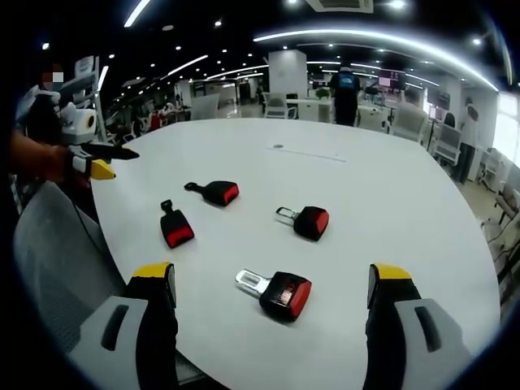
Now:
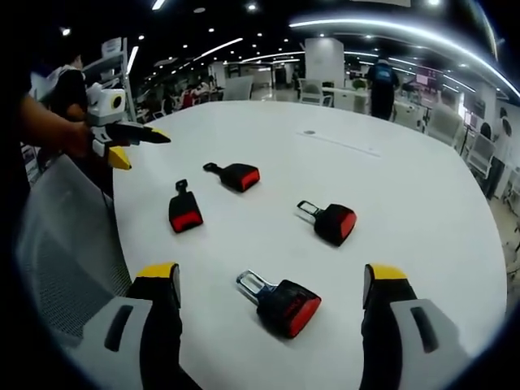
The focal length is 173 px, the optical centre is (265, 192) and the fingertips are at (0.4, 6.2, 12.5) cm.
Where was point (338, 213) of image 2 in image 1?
[312, 213]
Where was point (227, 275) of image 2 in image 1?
[226, 277]
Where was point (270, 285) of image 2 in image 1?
[266, 278]
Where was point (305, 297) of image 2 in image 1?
[297, 283]
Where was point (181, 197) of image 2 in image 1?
[170, 215]
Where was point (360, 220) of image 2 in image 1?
[332, 218]
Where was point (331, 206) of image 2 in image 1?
[305, 209]
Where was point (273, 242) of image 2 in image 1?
[260, 244]
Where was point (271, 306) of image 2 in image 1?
[270, 295]
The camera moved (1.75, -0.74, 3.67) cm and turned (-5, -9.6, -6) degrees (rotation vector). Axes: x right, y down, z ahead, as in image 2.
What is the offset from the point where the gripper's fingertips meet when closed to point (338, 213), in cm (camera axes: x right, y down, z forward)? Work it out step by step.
Same point in image 1: (312, 213)
Lens distortion: small
With the camera's turn undone = (312, 213) rotated by (5, 9.6, 6) degrees = (342, 205)
Disparity in y = 205 - 213 = -8 px, too small to triangulate
Depth by eye ~ 21.3 cm
Right of the camera ~ 9.6 cm
Down from the camera ~ 2.8 cm
From the fingertips = (right, down, depth) - fingertips = (9.6, 2.8, 21.3) - (0.4, 6.2, 12.5) = (9.2, -3.4, 8.8) cm
Would closing now pinch that exact spot? no
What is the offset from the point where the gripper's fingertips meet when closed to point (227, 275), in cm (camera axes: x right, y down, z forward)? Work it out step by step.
Same point in image 1: (226, 277)
Lens distortion: too large to triangulate
Depth by eye ~ 18.4 cm
Right of the camera ~ -4.5 cm
Down from the camera ~ 9.8 cm
From the fingertips = (right, down, depth) - fingertips = (-4.5, 9.8, 18.4) - (0.4, 6.2, 12.5) = (-4.9, 3.6, 5.9) cm
Would closing now pinch that exact spot? no
